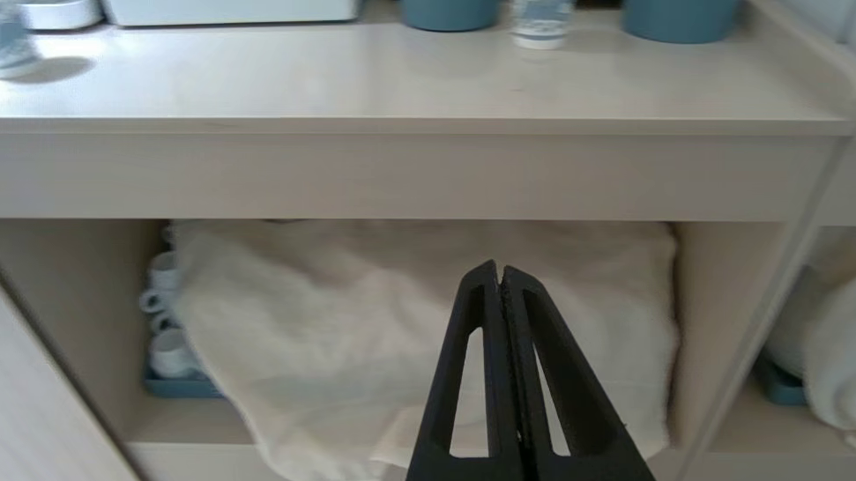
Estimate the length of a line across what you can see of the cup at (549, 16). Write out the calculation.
Real size: about 5.6 cm
Edge pixels: (513, 15), (570, 17)
Size in the image = sqrt((570 - 513)^2 + (17 - 15)^2) = 57 px
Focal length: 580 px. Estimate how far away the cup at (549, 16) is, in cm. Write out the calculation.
Distance = focal length * real size / size in the image = 580 * 5.6 / 57 = 57.0 cm
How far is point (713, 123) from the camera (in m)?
0.47
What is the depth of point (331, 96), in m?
0.50
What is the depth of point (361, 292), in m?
0.76
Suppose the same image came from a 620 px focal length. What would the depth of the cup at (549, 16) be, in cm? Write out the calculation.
Distance = focal length * real size / size in the image = 620 * 5.6 / 57 = 60.9 cm
